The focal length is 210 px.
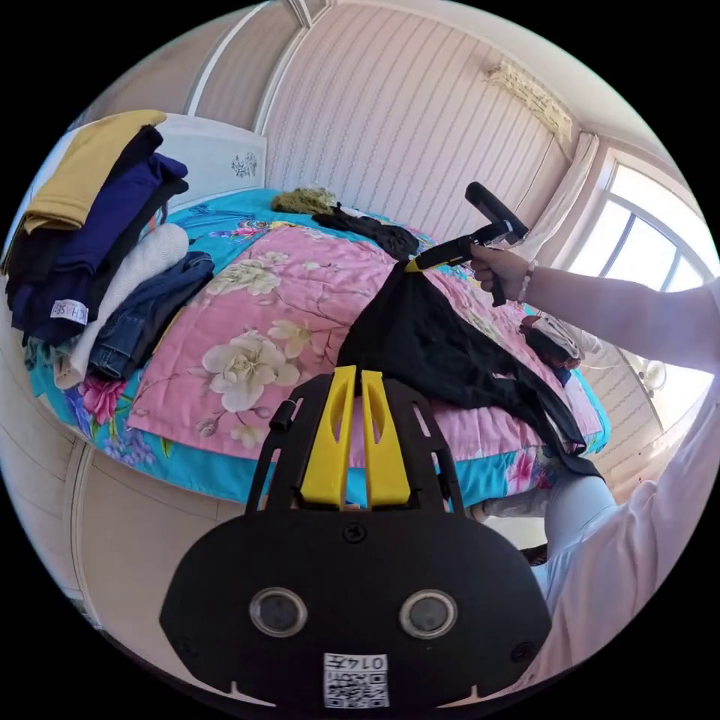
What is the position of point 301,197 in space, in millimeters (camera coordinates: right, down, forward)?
(-423, -1171, 1142)

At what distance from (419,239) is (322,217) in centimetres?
93.4

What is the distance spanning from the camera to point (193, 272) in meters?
0.32

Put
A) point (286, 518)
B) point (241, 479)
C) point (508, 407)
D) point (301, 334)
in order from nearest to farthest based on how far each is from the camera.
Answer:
point (286, 518) → point (241, 479) → point (301, 334) → point (508, 407)

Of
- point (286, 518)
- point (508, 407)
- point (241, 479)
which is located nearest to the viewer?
point (286, 518)

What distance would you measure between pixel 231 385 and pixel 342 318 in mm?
263

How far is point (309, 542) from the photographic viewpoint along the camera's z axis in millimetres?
43

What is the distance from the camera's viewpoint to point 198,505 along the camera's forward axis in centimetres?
55.9

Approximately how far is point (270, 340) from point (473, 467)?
45.7 centimetres

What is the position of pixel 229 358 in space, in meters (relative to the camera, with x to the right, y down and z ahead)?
(-0.212, -0.015, 0.295)

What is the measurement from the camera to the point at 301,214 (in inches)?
43.71

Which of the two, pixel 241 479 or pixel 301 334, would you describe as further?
pixel 301 334

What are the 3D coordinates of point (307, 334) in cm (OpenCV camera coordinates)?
(-10.4, -6.1, 38.2)

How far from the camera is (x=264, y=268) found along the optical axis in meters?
0.52

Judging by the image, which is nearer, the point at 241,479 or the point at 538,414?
the point at 241,479

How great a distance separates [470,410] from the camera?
1.358 ft

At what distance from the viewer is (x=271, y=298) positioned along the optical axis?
0.42 m

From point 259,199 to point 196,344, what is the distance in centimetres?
156.0

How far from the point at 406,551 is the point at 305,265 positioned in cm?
67.9

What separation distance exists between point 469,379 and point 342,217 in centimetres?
117.4

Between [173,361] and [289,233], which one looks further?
[289,233]

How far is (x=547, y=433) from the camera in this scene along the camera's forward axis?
1.444 ft

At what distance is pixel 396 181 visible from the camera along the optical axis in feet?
5.39
